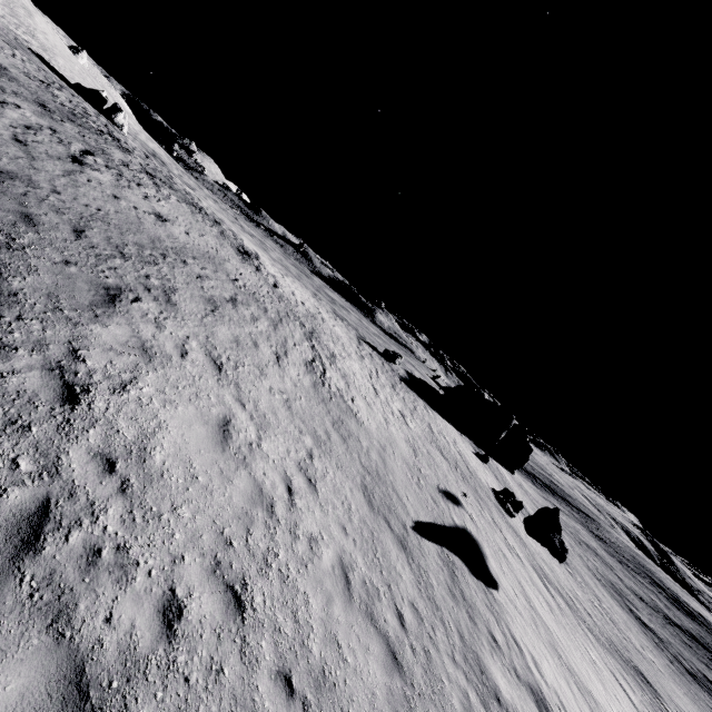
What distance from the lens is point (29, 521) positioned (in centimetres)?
421

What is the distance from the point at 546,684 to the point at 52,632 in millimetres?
15503

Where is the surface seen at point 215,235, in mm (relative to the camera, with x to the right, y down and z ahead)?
(-8079, -6930, 20438)

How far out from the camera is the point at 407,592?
9.52m

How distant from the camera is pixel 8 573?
377cm

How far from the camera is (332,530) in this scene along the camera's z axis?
873 centimetres

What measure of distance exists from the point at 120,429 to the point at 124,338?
2470 mm

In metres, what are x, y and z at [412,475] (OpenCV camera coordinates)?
(2.72, 5.80, 17.27)

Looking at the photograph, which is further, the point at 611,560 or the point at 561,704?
the point at 611,560

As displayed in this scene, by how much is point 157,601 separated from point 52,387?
359cm

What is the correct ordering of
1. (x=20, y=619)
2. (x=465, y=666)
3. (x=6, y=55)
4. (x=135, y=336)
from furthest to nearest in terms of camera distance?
(x=6, y=55) → (x=465, y=666) → (x=135, y=336) → (x=20, y=619)

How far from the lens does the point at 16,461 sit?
4520 millimetres

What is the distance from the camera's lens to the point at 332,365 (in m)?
19.4

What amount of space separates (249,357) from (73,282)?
5.18 metres

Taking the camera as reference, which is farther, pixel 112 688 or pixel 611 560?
pixel 611 560

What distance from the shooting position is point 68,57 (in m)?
55.0

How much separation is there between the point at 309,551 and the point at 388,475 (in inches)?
298

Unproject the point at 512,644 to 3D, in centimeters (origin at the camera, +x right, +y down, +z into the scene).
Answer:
(541, 999, 1232)

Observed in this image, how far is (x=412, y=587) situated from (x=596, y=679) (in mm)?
16596

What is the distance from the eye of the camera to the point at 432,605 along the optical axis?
1004cm

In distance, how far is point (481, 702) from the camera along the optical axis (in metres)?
8.51

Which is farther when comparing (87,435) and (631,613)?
(631,613)

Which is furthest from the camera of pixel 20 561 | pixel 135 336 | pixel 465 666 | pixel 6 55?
pixel 6 55
